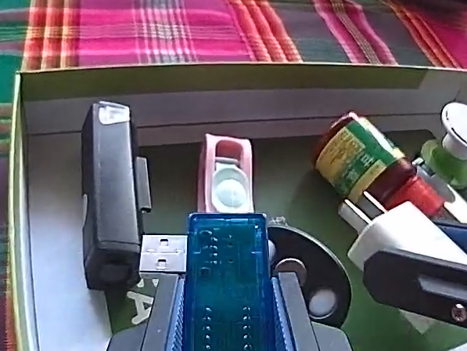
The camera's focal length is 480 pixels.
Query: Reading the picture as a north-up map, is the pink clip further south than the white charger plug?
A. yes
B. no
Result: B. no
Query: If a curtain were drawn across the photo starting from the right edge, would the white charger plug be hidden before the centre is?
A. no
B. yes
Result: B. yes
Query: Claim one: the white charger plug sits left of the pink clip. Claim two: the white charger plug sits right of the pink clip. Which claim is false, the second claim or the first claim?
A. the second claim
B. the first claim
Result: B. the first claim
